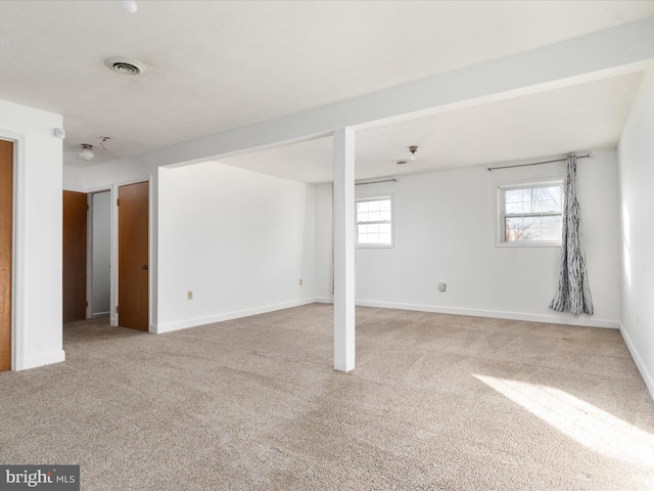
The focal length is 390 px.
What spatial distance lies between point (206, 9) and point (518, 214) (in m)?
5.25

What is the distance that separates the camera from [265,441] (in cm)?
220

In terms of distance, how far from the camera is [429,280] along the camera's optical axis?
6641 millimetres

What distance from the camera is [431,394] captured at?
9.58 ft

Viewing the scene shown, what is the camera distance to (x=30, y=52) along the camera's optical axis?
2619 millimetres

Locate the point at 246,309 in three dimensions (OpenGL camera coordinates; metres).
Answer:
(-1.28, -1.02, -6.25)

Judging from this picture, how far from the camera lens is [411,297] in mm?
6832

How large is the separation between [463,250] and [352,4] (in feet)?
16.0

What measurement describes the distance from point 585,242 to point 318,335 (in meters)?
3.84

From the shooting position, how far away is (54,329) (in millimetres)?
3787

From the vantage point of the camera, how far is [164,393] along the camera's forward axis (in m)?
2.93

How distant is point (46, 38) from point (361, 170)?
15.1ft

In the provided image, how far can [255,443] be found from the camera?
218 cm

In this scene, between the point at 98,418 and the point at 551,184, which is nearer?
the point at 98,418

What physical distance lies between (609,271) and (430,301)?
252 cm

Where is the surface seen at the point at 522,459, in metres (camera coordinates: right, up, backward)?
(1.00, -1.10, -2.01)

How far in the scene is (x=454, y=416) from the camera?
2.53m

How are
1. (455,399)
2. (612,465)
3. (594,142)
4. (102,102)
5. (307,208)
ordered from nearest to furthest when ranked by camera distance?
(612,465) < (455,399) < (102,102) < (594,142) < (307,208)

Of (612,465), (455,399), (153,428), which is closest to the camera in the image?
(612,465)

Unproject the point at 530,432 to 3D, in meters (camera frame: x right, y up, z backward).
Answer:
(1.21, -1.11, -2.33)

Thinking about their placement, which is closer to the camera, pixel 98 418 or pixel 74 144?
pixel 98 418

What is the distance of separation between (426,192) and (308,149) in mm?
2552

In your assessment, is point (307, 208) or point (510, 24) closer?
point (510, 24)
